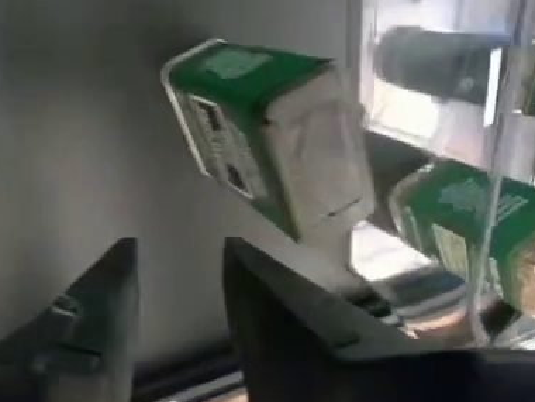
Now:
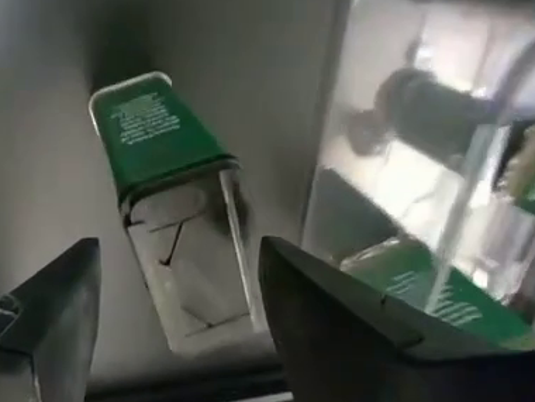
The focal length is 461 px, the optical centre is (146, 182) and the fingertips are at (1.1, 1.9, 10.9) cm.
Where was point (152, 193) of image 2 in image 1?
[278, 98]
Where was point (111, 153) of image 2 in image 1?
[213, 94]
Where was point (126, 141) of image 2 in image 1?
[229, 77]
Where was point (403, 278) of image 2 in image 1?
[450, 189]
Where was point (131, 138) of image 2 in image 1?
[233, 74]
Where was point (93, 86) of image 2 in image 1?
[156, 64]
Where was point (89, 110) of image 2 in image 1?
[162, 81]
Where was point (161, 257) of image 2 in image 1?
[291, 150]
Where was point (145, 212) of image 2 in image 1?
[275, 113]
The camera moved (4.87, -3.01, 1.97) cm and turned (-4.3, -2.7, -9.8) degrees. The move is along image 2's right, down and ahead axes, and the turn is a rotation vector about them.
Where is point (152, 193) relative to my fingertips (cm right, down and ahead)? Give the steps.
In image 1: (278, 98)
Lens distortion: small
With the camera's turn undone = (278, 98) rotated by (4.3, 2.7, 9.8) degrees = (320, 87)
Parallax in x = 320 - 152 = 168 px
Pixels from centre = 320 - 146 = 174 px
Depth = (focal length · move right - pixels from centre · move ahead) / parallax = (461 · 4.87 - 174 · 1.97) / 168 = (2245.07 - 342.78) / 168 = 1902.29 / 168 = 11.3 cm
Right of the camera = (x - centre x) · depth / focal length = (152 - 146) · 11.3 / 461 = 0.1 cm
Down from the camera = (y - centre y) · depth / focal length = (193 - 182) · 11.3 / 461 = 0.3 cm
From the fingertips = (right, down, depth) - fingertips = (0.1, 0.3, 11.3) - (1.1, 1.9, 10.9) = (-1.0, -1.6, 0.4) cm
Would closing now pinch that exact spot? maybe
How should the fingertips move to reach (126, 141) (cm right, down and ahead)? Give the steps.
In image 1: (229, 77)
Lens distortion: small
With the camera's turn undone = (229, 77) rotated by (4.3, 2.7, 9.8) degrees = (274, 57)
Parallax in x = 274 - 126 = 148 px
Pixels from centre = 274 - 146 = 128 px
Depth = (focal length · move right - pixels from centre · move ahead) / parallax = (461 · 4.87 - 128 · 1.97) / 148 = (2245.07 - 252.16) / 148 = 1992.91 / 148 = 13.5 cm
Right of the camera = (x - centre x) · depth / focal length = (126 - 146) · 13.5 / 461 = -0.6 cm
Down from the camera = (y - centre y) · depth / focal length = (141 - 182) · 13.5 / 461 = -1.2 cm
From the fingertips = (right, down, depth) - fingertips = (-0.6, -1.2, 13.5) - (1.1, 1.9, 10.9) = (-1.7, -3.1, 2.6) cm
Would closing now pinch that exact spot? no
